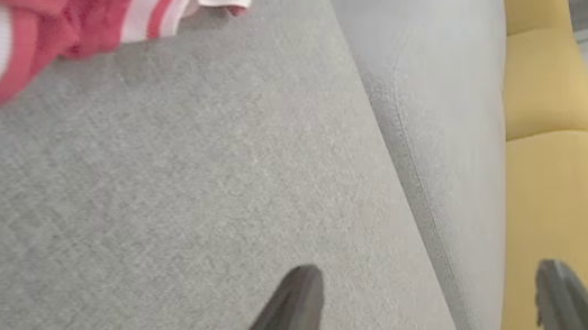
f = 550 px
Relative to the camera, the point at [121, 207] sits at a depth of 17.9 cm.
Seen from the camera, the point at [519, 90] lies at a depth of 199.4 cm.
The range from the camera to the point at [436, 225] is 69.5 cm.
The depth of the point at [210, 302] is 19.9 cm.
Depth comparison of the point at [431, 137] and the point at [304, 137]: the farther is the point at [431, 137].
